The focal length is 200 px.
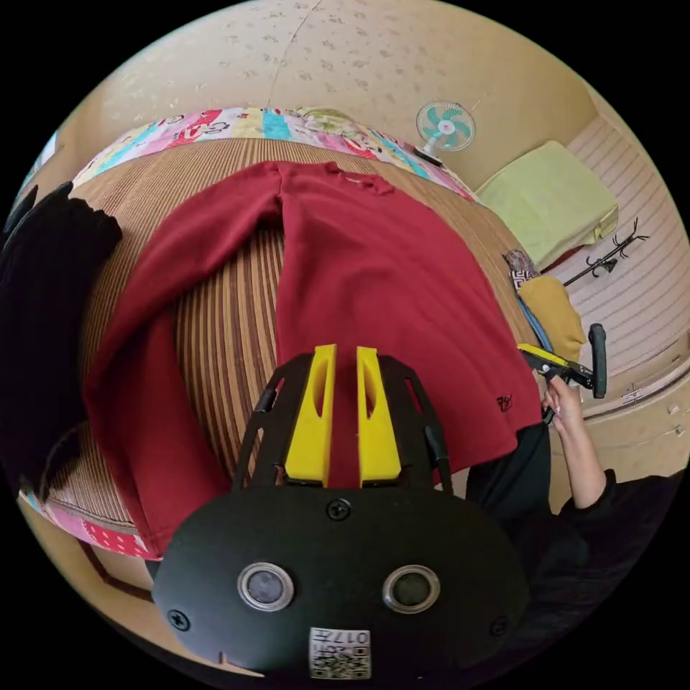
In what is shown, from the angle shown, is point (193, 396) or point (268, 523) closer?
point (268, 523)

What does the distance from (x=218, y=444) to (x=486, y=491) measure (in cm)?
51.8

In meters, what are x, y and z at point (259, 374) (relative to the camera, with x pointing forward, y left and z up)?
(0.178, 0.082, -0.022)

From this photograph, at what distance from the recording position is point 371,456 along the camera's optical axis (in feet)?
0.22

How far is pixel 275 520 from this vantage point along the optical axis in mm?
41

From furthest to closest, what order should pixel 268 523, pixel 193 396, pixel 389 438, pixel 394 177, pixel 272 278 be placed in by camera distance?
pixel 394 177 → pixel 272 278 → pixel 193 396 → pixel 389 438 → pixel 268 523

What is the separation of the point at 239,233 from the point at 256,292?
0.279 ft

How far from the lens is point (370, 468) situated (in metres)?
0.06

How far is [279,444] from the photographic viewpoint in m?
0.07

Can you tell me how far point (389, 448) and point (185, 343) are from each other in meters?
0.20

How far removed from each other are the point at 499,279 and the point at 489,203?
6.161 ft

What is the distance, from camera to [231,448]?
144 mm

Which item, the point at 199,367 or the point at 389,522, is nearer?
the point at 389,522

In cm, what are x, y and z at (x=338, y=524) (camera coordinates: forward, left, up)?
(4.2, 0.2, -4.6)

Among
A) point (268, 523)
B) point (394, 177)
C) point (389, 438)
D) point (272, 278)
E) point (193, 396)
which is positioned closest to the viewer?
point (268, 523)

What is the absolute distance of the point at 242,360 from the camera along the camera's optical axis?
17.7 cm

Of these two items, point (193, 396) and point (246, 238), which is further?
point (246, 238)

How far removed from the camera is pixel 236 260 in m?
0.21

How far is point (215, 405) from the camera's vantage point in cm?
15.2

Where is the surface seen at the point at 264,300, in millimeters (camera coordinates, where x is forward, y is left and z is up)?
(209, 93, 55)

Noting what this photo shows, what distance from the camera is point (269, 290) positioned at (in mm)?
215

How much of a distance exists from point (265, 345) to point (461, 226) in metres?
0.71

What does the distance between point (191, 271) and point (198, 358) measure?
0.332 feet
